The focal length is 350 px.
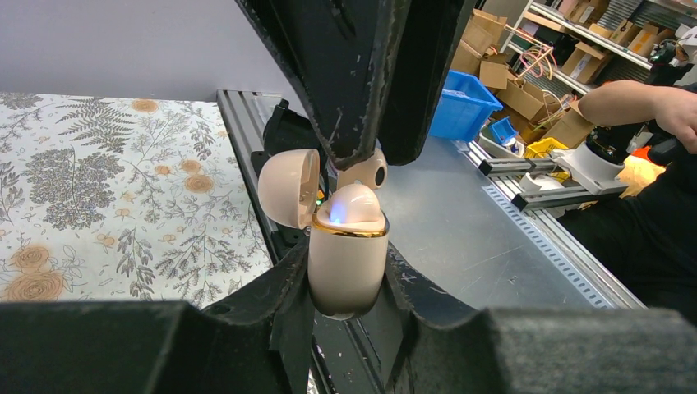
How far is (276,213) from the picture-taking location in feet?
0.361

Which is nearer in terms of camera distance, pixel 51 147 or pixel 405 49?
pixel 405 49

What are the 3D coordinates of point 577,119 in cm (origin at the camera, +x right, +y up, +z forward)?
(186.8, 67.0, 287.8)

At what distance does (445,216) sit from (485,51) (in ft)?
9.438

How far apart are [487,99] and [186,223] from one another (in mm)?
713

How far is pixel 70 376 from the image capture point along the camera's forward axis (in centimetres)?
3.0

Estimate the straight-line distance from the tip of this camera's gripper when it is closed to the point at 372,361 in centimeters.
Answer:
29.2

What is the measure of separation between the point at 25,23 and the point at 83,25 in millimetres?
69

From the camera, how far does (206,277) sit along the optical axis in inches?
16.03

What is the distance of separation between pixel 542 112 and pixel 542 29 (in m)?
1.219

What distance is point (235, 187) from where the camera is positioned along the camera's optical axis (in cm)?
52.7

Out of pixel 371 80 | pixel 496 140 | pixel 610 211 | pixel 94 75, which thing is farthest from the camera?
pixel 496 140

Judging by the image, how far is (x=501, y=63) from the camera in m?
3.181

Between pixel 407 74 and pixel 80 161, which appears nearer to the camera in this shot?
pixel 407 74

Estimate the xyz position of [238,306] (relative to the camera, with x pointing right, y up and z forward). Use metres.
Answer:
(-0.024, -0.023, 0.075)

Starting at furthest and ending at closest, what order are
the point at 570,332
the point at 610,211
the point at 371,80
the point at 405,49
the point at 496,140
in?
1. the point at 496,140
2. the point at 610,211
3. the point at 405,49
4. the point at 371,80
5. the point at 570,332

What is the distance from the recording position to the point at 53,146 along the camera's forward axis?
47.9 centimetres

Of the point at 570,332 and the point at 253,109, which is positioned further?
the point at 253,109

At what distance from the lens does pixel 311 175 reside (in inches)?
4.51

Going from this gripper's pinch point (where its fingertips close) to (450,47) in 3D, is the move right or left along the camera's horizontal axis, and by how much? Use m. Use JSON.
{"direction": "right", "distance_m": 0.037}

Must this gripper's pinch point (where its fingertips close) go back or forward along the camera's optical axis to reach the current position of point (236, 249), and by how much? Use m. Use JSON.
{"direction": "forward", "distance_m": 0.298}

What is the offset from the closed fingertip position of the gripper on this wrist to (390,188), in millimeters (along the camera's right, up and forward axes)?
(74, 41, 489)

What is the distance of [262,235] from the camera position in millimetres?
478

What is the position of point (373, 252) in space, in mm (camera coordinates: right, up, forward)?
(6, -13, 92)

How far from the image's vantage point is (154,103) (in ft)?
2.041

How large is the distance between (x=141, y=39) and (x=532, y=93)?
3617 millimetres

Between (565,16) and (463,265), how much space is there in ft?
13.674
